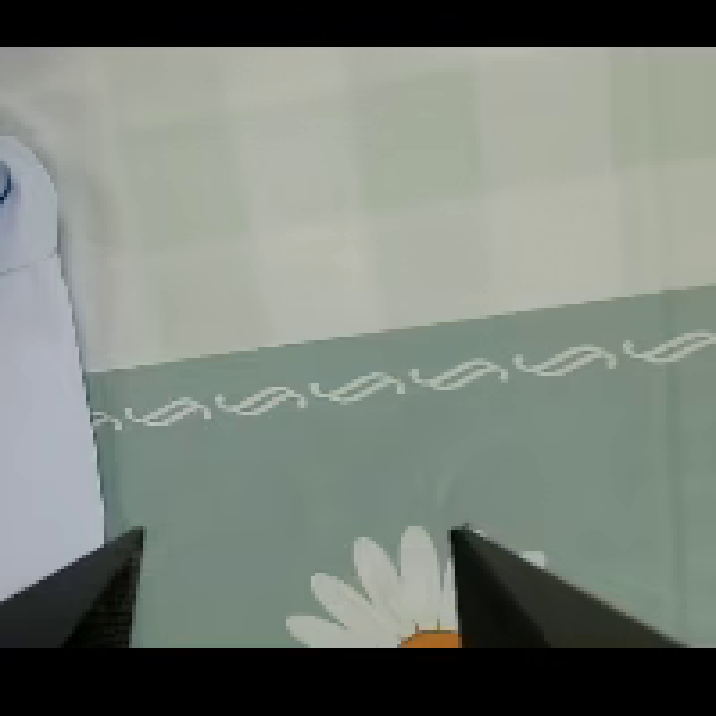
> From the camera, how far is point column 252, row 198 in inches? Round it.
11 inches
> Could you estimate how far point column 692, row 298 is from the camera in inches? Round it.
11 inches
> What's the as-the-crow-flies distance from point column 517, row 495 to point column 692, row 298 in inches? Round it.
4 inches
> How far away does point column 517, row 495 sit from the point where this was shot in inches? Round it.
12 inches
